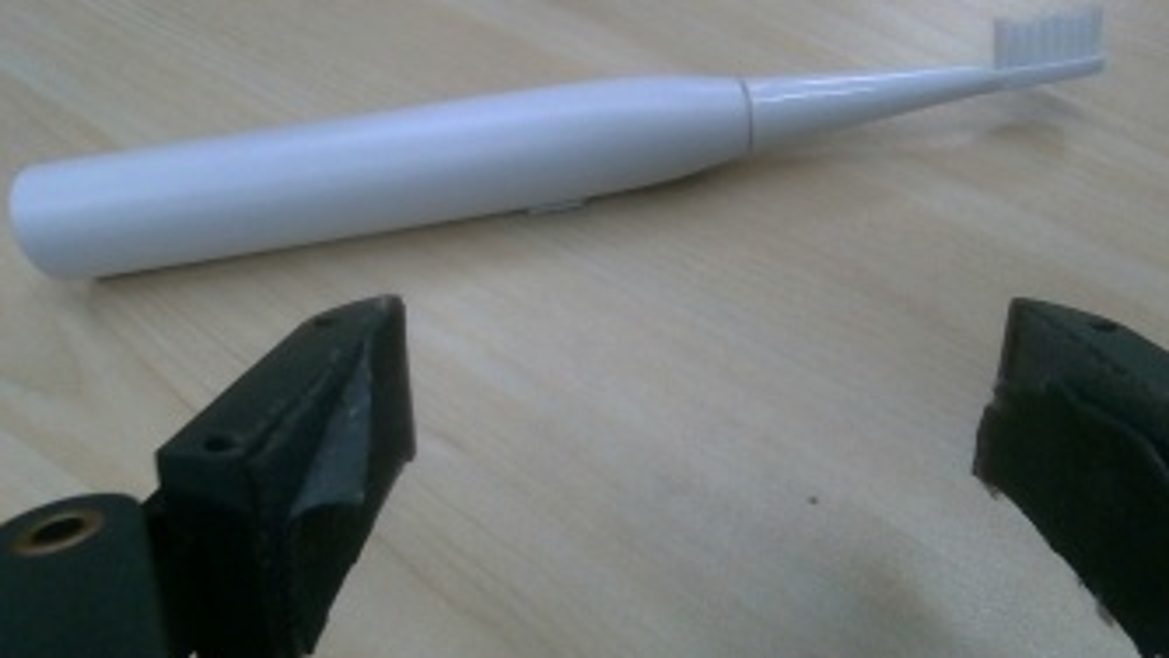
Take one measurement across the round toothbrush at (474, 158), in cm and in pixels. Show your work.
Real size: about 23.7 cm
Endpoints: (15, 228), (1105, 64)
Size in the image = sqrt((1105 - 15)^2 + (228 - 64)^2) = 1102 px
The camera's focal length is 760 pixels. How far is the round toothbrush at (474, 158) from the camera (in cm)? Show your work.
Distance from the camera = focal length * real size / size in the image = 760 * 23.7 / 1102 = 16.3 cm
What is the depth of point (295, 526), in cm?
6.8
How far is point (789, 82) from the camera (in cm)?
16.6
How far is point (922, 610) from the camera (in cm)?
12.3
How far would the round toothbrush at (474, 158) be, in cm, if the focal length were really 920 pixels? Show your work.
Distance from the camera = focal length * real size / size in the image = 920 * 23.7 / 1102 = 19.8 cm
